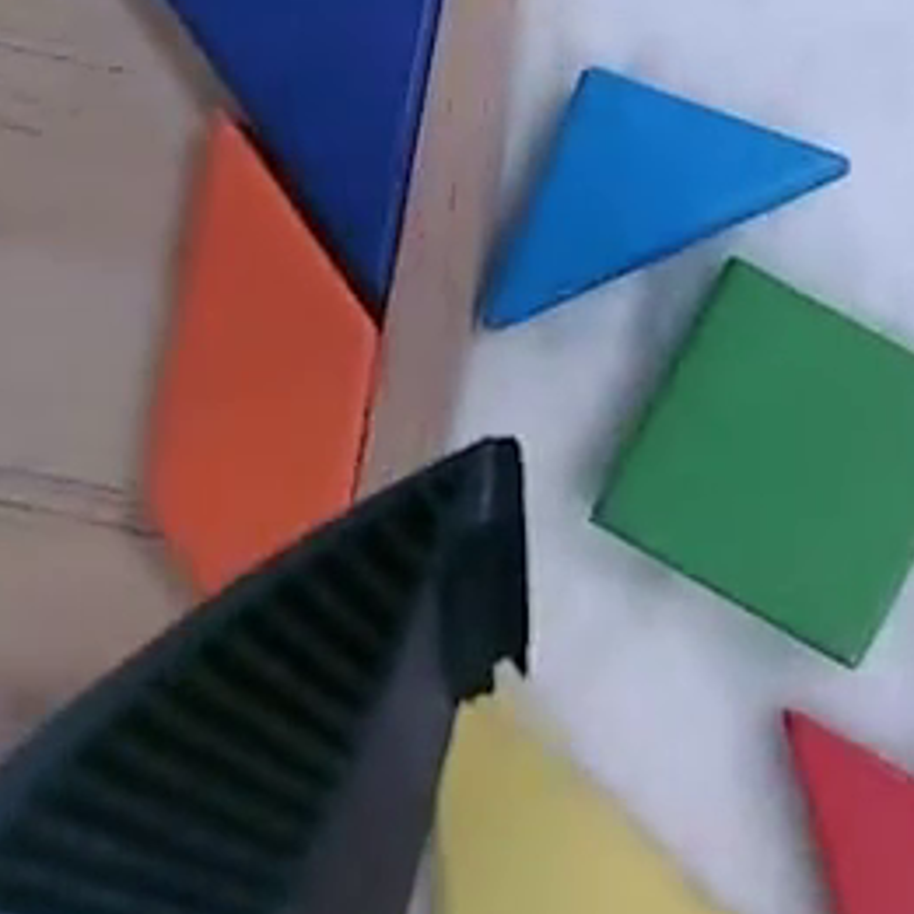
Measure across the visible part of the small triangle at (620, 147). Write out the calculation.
Physical size ≈ 2.5 cm
Edge pixels: (585, 70), (671, 258)
Size in the image = √((671 - 585)² + (258 - 70)²) = 207 px
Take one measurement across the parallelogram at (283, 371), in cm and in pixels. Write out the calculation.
Physical size ≈ 2.5 cm
Edge pixels: (167, 349), (370, 389)
Size in the image = √((370 - 167)² + (389 - 349)²) = 207 px
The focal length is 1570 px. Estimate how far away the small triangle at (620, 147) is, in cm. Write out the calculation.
Distance = focal length · physical size / size in the image = 1570 · 2.5 / 207 = 19.0 cm
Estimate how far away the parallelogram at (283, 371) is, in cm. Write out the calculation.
Distance = focal length · physical size / size in the image = 1570 · 2.5 / 207 = 19.0 cm
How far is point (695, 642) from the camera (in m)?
0.191
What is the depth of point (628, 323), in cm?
19.6
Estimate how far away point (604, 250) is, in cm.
18.9
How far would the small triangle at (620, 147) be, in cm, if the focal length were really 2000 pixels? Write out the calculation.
Distance = focal length · physical size / size in the image = 2000 · 2.5 / 207 = 24.2 cm
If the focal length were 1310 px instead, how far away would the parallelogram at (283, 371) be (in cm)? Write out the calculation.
Distance = focal length · physical size / size in the image = 1310 · 2.5 / 207 = 15.8 cm
